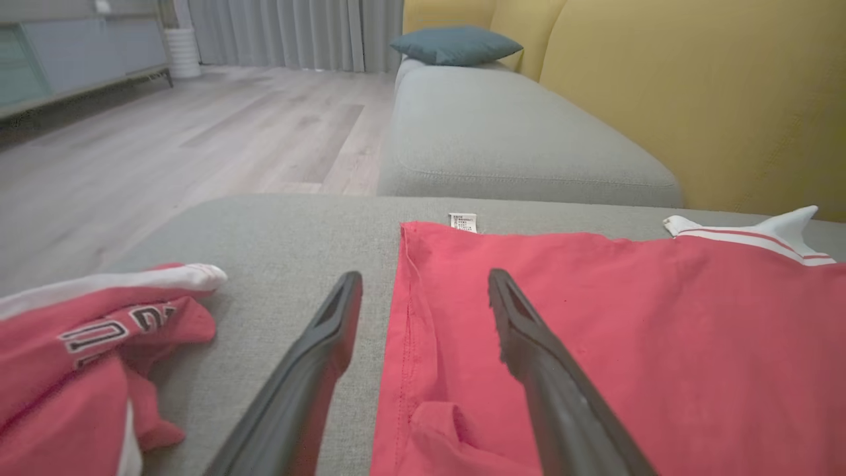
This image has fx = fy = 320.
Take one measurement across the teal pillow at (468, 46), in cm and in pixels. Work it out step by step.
Real size ≈ 64.1 cm
Edge pixels: (391, 46), (521, 46)
Size in the image = 521 − 391 = 130 px
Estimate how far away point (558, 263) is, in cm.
26.9
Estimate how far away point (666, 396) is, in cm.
17.8
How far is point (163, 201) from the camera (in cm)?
104.1
